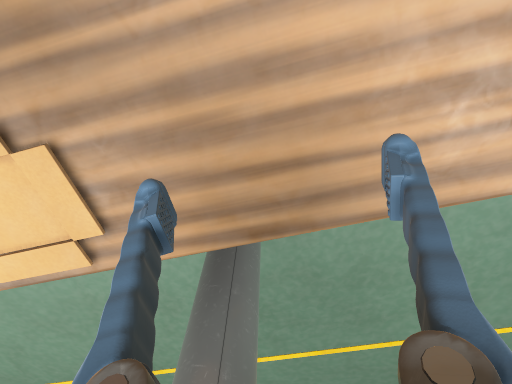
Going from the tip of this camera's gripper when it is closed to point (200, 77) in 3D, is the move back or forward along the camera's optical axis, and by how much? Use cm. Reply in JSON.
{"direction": "forward", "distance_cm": 14.0}

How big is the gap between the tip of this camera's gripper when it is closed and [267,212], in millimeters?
228

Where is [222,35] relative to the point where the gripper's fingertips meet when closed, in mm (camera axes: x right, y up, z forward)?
(-43, 150, 119)

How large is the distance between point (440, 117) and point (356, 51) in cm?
12.4

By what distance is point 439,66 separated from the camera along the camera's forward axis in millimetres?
303

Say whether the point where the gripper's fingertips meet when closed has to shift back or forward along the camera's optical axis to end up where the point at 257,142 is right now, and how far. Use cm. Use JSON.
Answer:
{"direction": "forward", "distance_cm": 17.5}

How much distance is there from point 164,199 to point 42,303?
2.15 m

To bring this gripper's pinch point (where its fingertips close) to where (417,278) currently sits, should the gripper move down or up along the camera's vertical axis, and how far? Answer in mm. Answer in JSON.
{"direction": "down", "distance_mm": 34}

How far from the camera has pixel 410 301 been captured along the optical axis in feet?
5.46

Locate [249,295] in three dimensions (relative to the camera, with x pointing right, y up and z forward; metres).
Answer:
(-0.014, -0.224, 0.636)

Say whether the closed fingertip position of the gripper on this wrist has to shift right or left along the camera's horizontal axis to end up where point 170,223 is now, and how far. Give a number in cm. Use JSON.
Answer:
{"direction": "left", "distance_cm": 5.8}

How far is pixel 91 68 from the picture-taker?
0.32m

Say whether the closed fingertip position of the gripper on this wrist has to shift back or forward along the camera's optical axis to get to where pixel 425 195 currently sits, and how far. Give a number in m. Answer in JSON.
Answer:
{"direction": "back", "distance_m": 0.062}

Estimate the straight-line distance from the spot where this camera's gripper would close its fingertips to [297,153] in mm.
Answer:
189

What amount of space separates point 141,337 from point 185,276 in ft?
5.33

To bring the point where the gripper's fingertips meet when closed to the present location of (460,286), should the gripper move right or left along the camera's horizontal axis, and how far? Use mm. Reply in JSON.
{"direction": "right", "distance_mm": 46}

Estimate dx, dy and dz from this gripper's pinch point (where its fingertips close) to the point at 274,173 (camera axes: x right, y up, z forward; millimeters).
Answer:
(14, 16, 195)

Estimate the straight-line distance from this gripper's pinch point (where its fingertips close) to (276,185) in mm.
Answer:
204

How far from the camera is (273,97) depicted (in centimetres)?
32.4

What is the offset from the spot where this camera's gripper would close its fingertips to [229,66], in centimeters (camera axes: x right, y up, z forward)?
(-3.7, 12.5, 13.3)
